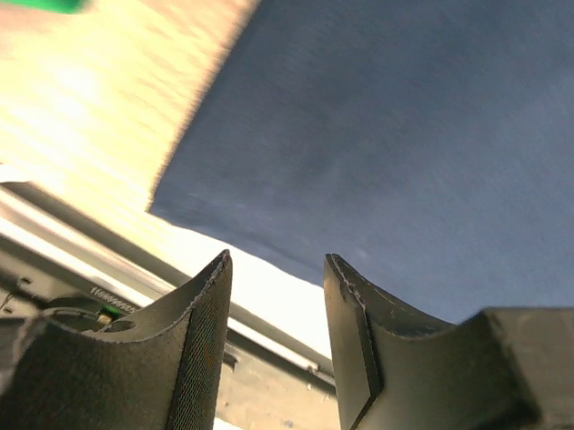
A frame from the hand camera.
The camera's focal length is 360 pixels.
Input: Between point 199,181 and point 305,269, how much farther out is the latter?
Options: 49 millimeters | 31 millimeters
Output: 31 millimeters
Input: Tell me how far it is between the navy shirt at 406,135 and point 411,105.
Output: 13 millimeters
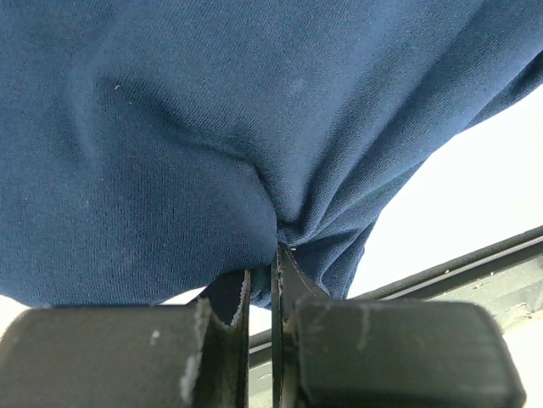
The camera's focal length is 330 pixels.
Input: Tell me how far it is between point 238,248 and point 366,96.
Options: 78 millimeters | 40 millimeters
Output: 78 millimeters
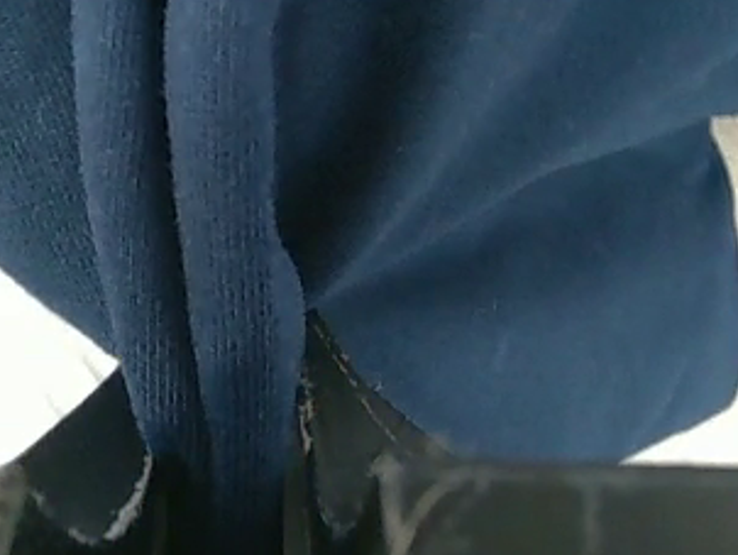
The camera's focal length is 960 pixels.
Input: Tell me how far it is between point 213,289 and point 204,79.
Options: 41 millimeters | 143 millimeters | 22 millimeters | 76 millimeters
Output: 22 millimeters
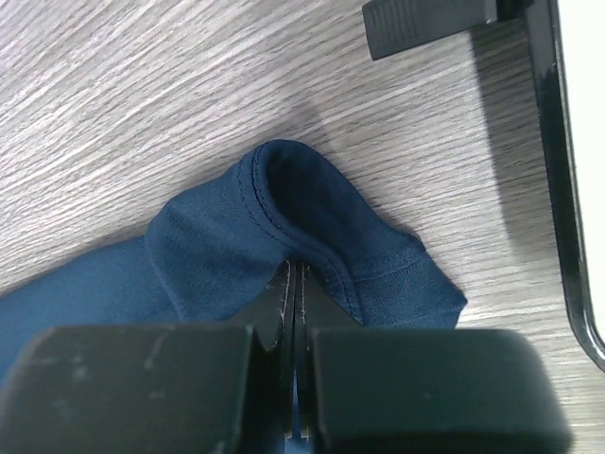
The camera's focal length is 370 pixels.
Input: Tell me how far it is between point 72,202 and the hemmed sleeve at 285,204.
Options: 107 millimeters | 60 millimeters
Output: 107 millimeters
